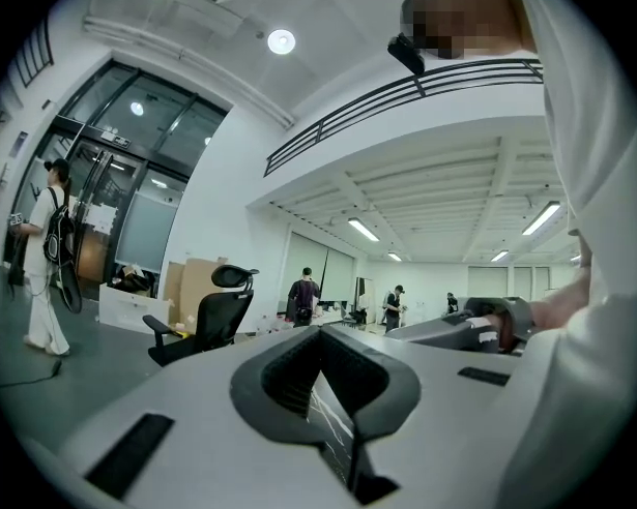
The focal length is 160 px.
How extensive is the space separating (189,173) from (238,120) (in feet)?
5.354

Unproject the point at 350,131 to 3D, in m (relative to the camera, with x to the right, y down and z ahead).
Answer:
(0.347, -1.334, 1.419)

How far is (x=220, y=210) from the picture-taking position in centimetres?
257.5

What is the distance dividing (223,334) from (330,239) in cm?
428.4

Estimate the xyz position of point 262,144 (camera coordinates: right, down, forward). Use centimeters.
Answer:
(-131.0, -257.6, 308.9)

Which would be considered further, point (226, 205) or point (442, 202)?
point (226, 205)

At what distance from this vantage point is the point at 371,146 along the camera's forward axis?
3.992ft

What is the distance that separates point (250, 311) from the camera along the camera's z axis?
3005mm

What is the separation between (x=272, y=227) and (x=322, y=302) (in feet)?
9.415

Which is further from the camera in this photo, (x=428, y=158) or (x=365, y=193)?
(x=365, y=193)

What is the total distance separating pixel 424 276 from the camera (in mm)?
5242

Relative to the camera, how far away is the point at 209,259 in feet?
8.110

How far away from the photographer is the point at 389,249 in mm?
4988

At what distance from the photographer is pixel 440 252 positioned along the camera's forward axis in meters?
4.357

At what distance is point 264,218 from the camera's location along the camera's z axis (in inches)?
128.38

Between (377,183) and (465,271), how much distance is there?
17.091ft

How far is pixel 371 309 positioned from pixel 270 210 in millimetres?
5096

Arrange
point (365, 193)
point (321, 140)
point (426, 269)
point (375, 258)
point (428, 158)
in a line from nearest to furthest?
1. point (428, 158)
2. point (321, 140)
3. point (365, 193)
4. point (426, 269)
5. point (375, 258)

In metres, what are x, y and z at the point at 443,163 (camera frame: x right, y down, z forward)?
(1.469, -1.061, 1.384)

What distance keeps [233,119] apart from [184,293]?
364.3cm

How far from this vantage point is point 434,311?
185.53 inches

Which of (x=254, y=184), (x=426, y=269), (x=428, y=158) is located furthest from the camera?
(x=426, y=269)

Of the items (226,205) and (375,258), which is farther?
(375,258)
